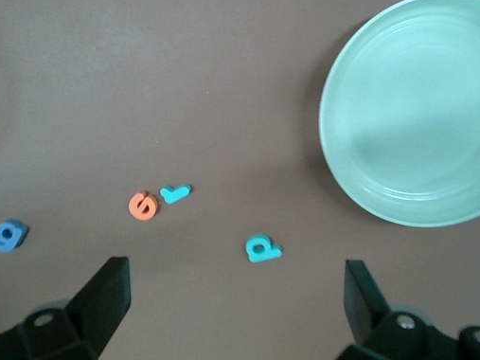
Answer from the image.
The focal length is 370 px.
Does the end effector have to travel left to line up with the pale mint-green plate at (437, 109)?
No.
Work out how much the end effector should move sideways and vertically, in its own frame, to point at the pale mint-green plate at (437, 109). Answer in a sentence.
To center the pale mint-green plate at (437, 109) on the tool axis, the gripper moves 166 millimeters right and 63 millimeters up.
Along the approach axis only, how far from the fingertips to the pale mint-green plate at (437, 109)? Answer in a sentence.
The approach depth from the fingertips to the pale mint-green plate at (437, 109) is about 166 millimeters.
